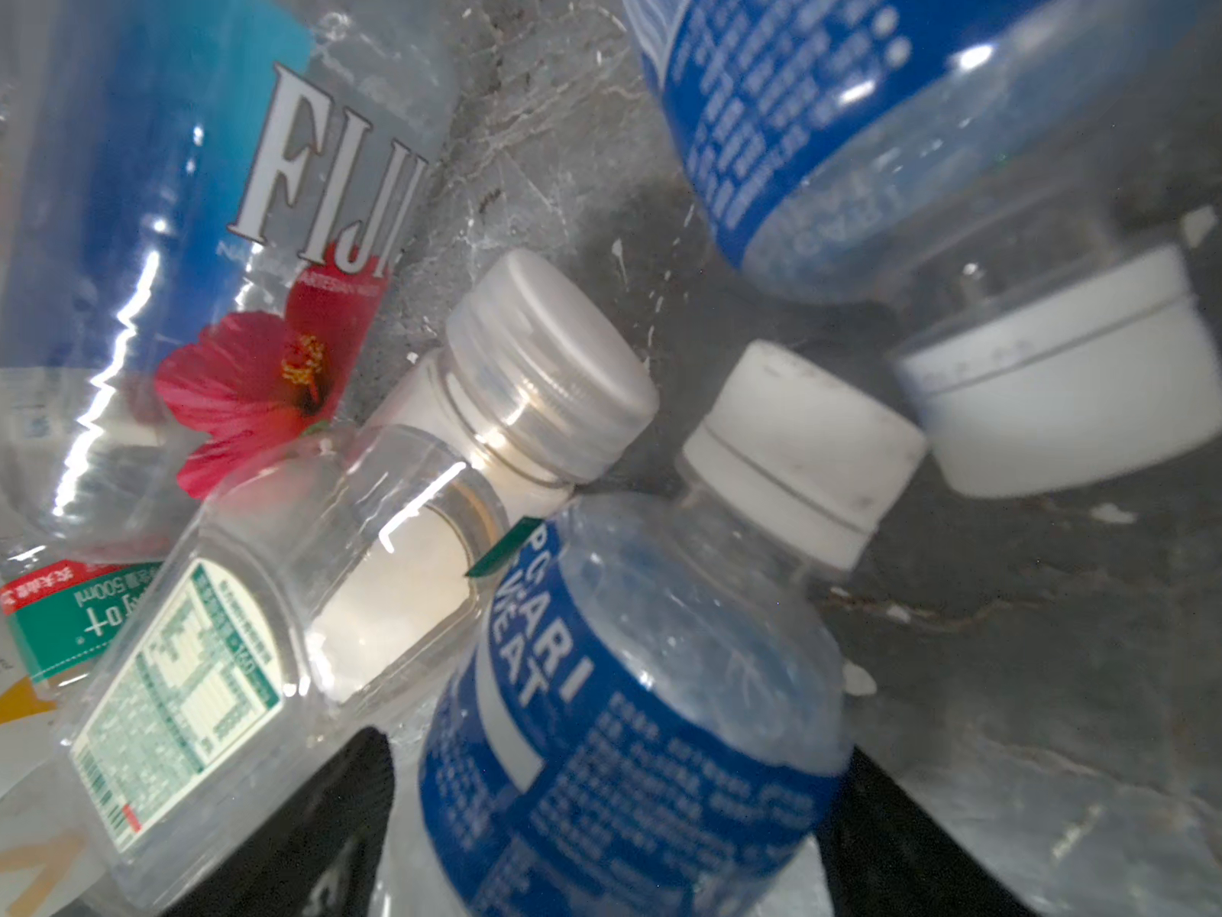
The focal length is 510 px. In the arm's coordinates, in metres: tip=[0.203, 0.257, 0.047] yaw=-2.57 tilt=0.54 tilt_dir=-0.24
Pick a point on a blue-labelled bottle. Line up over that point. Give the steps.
Blue-labelled bottle: pixel (906, 144)
Going straight down, the gripper lands at: (596, 751)
Gap right in the image: about 0.043 m
Gap up in the image: about 0.083 m
Image right, in the arm's axes = (cos(yaw), sin(yaw)) = (cos(-2.57), sin(-2.57)) = (-0.841, -0.541)
Image up, in the arm's axes = (-sin(yaw), cos(yaw)) = (0.541, -0.841)
Move = gap right * image right + gap up * image up = 0.043 * (-0.841, -0.541) + 0.083 * (0.541, -0.841) = (0.009, -0.093) m
New position = tip + move = (0.203, 0.257) + (0.009, -0.093) = (0.212, 0.164) m
Distance to move = sqrt(0.009^2 + (-0.093)^2) = 0.093 m
Lined up to begin with (within 0.02 m)? 0.093 >= 0.02, so no
